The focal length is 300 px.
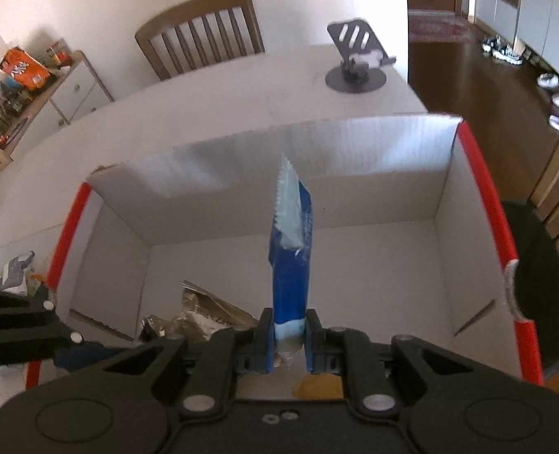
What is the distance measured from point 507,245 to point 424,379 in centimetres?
9.1

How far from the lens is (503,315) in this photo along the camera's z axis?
108 mm

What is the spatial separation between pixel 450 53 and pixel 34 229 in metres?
2.385

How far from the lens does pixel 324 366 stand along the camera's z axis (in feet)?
0.295

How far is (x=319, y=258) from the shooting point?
0.246 meters

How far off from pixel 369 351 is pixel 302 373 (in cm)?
14.1

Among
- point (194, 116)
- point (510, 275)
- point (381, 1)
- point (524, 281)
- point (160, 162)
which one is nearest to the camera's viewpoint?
point (510, 275)

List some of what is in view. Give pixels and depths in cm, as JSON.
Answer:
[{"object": "blue wrapper", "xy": [291, 251], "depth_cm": 9.4}, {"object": "phone stand", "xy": [356, 67], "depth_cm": 32.0}, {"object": "open cardboard box", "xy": [453, 227], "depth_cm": 18.7}, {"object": "pale table", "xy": [223, 104], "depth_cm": 40.7}]

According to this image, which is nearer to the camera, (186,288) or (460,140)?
(460,140)

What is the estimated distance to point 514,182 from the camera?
105.5 cm

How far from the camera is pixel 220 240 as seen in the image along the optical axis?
0.911ft

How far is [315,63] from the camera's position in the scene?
41.9cm

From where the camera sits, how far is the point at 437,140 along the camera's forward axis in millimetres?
167

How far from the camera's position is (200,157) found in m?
0.198

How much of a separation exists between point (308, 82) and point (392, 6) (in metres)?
0.895

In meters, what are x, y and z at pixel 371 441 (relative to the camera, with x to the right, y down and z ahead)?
(0.016, 0.039, 0.043)

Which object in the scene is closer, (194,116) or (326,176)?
(326,176)

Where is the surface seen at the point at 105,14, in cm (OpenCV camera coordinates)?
(-68.7, -84.3, 82.5)
